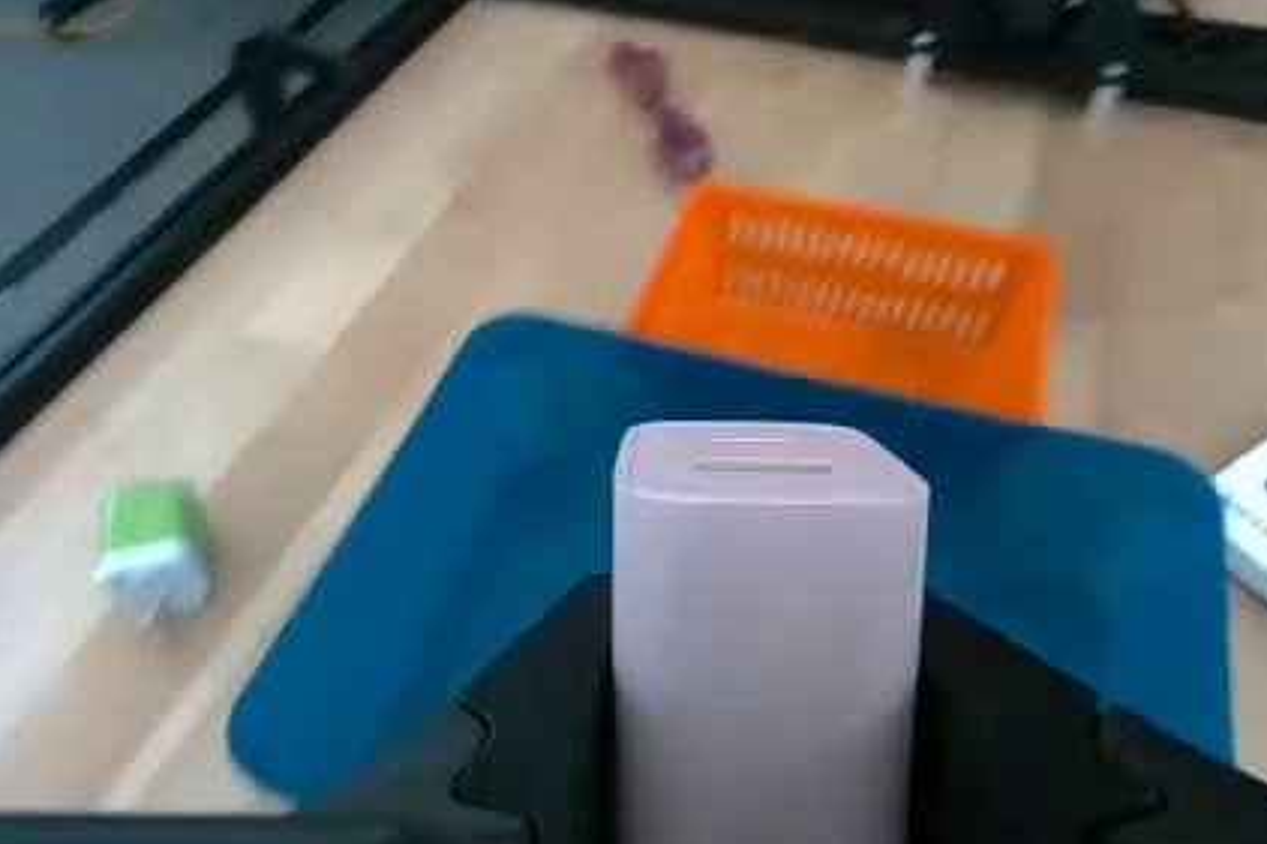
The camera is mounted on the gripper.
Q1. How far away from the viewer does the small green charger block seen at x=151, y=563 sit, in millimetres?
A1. It's about 339 mm away.

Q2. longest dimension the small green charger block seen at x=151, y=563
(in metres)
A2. 0.05 m end to end.

